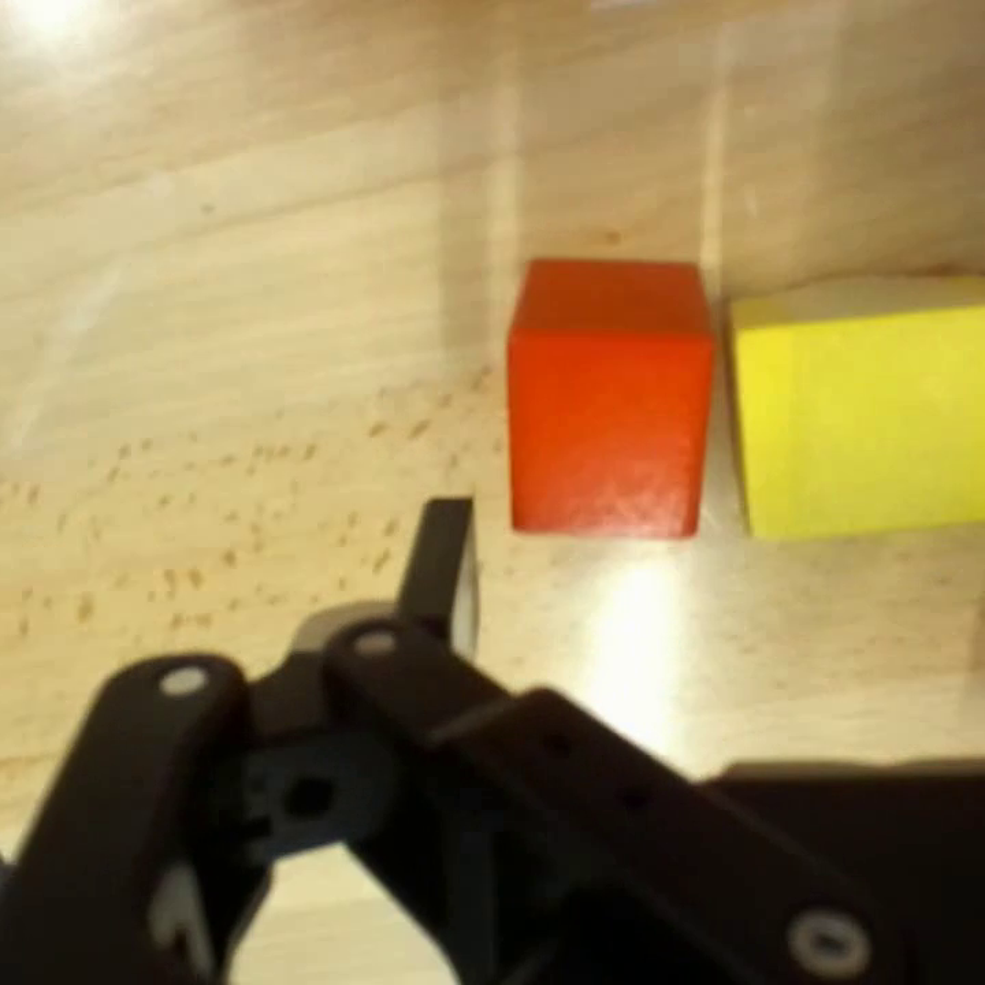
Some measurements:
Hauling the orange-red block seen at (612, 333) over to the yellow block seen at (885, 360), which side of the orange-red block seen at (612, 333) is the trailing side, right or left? left
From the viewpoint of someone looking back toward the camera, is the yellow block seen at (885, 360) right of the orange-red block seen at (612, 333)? no
